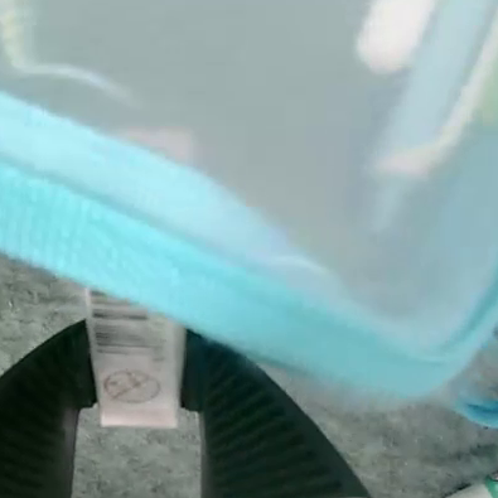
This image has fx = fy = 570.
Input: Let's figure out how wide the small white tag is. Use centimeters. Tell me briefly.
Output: About 1.8 cm.
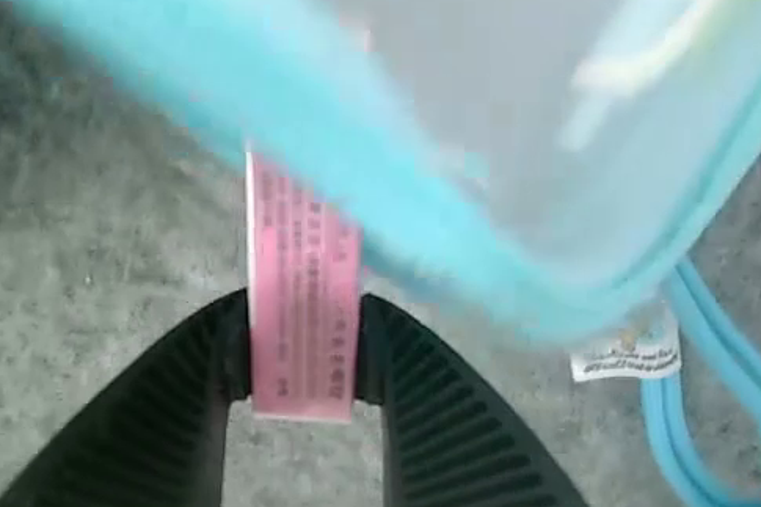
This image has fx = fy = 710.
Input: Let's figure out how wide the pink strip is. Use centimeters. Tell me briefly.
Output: About 1.9 cm.
